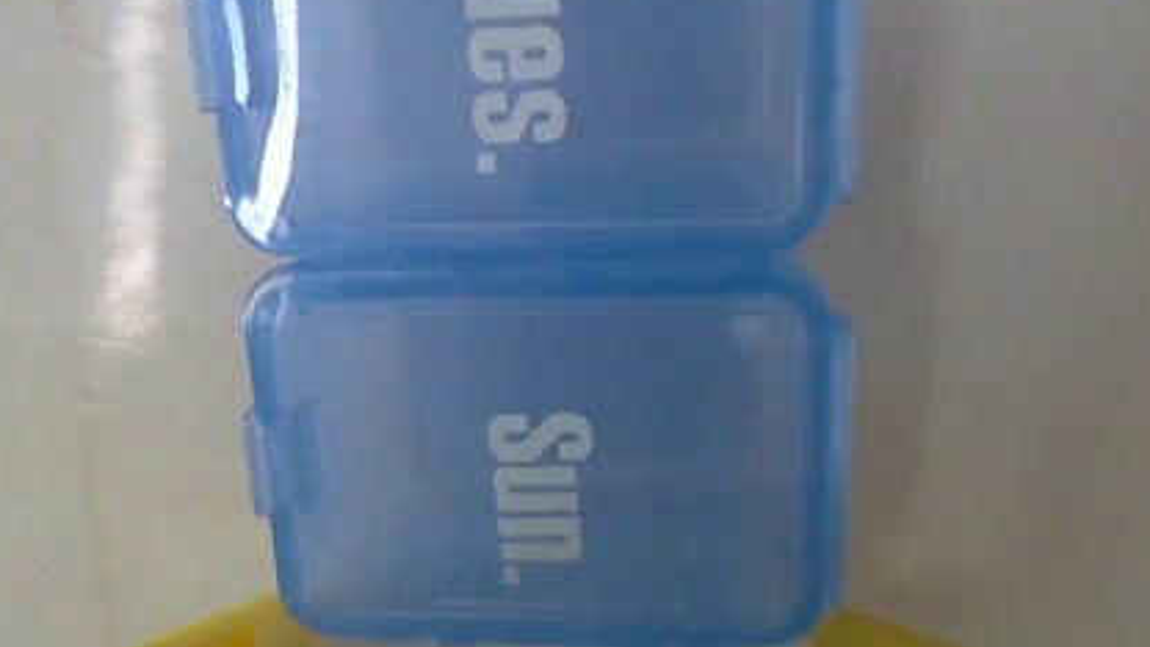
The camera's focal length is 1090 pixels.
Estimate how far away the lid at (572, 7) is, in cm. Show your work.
Physical size ≈ 4.1 cm
Endpoints: (189, 16), (855, 1)
Apparent size = sqrt((855 - 189)^2 + (16 - 1)^2) = 666 px
Depth = focal length * physical size / apparent size = 1090 * 4.1 / 666 = 6.7 cm
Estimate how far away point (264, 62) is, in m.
0.07
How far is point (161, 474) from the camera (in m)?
0.10
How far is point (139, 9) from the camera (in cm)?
8.6
